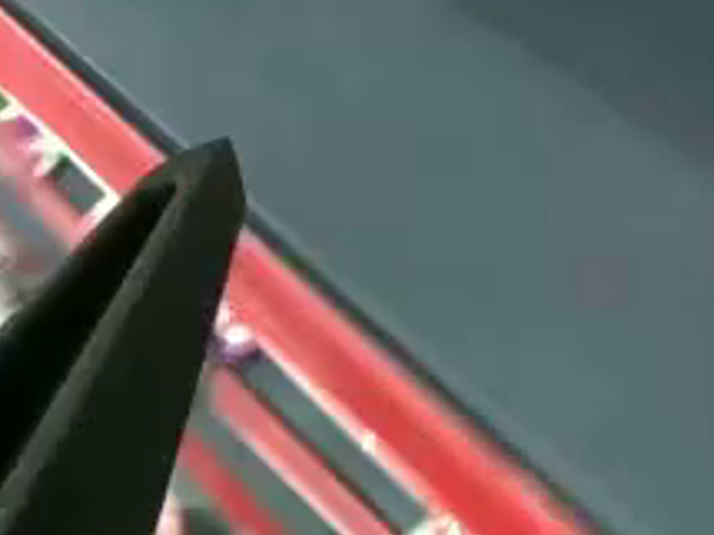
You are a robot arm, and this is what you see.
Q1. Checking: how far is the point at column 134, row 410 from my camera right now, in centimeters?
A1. Around 9.9 cm.

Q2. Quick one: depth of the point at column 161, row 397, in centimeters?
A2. Around 10.5 cm.

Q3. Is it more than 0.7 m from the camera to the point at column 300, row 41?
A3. No.

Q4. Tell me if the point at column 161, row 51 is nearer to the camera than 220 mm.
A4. No.

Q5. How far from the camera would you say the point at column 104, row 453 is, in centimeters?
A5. Around 9.3 cm.

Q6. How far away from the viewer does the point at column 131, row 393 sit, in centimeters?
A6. Around 9.8 cm.

